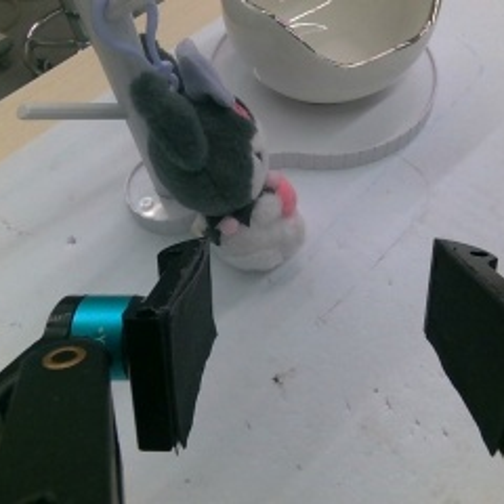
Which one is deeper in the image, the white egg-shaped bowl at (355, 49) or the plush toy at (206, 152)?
the white egg-shaped bowl
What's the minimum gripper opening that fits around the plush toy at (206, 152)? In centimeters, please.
5.0 cm
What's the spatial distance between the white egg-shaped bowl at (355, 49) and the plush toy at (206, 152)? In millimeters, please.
175 mm
